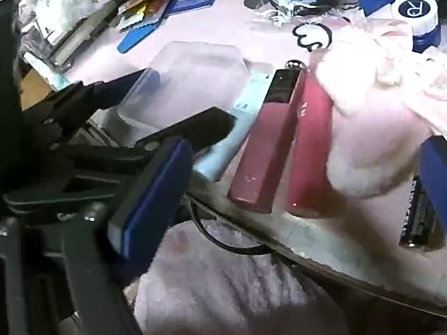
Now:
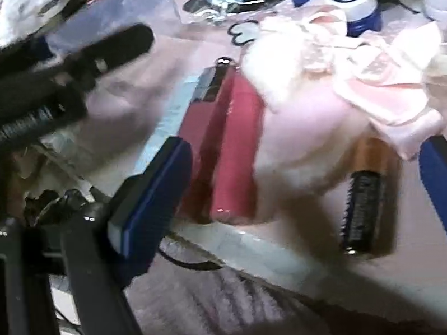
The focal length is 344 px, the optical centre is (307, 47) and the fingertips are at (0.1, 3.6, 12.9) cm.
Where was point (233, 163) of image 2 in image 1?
[306, 161]
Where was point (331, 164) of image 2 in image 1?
[397, 167]
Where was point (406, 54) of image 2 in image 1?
out of view
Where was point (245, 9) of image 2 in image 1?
[311, 12]
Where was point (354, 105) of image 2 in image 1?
[419, 115]
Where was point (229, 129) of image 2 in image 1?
[303, 129]
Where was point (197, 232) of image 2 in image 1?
[267, 222]
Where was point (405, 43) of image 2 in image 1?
out of view
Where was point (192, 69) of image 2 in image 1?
[258, 67]
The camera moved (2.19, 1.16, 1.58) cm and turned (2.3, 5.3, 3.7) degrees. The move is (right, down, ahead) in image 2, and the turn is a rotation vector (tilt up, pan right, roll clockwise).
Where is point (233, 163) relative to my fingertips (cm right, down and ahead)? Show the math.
In image 1: (306, 161)
Lens distortion: too large to triangulate
Depth ≈ 14.2 cm
Right of the camera ≈ -3.2 cm
Down from the camera ≈ 5.1 cm
Offset = (right, down, depth) − fingertips = (-3.2, 5.1, 14.2) − (0.1, 3.6, 12.9) = (-3.3, 1.5, 1.3) cm
Between the fingers? maybe
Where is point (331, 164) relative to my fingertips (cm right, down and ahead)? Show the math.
In image 1: (397, 167)
Lens distortion: too large to triangulate
Depth ≈ 13.6 cm
Right of the camera ≈ 1.0 cm
Down from the camera ≈ 4.9 cm
Offset = (right, down, depth) − fingertips = (1.0, 4.9, 13.6) − (0.1, 3.6, 12.9) = (0.9, 1.3, 0.7) cm
Between the fingers? maybe
